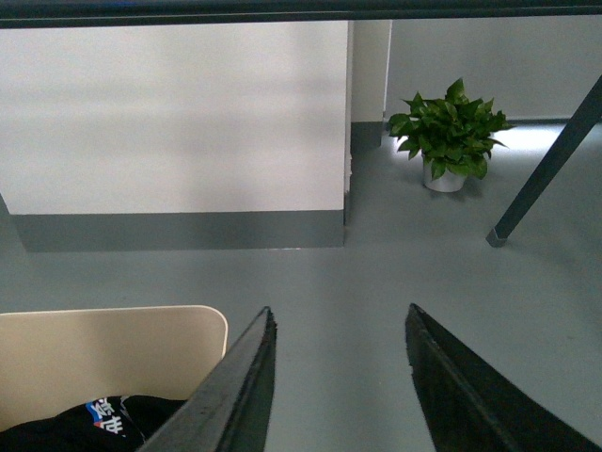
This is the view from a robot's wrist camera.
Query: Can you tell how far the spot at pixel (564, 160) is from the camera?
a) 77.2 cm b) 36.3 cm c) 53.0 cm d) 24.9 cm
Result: a
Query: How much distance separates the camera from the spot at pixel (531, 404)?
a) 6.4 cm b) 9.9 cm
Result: a
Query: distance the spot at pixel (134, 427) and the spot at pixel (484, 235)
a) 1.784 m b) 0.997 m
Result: b
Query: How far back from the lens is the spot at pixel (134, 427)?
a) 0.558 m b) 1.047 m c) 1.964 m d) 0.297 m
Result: a
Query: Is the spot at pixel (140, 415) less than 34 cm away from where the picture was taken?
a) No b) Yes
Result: a
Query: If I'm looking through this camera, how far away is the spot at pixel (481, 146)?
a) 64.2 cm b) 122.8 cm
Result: b
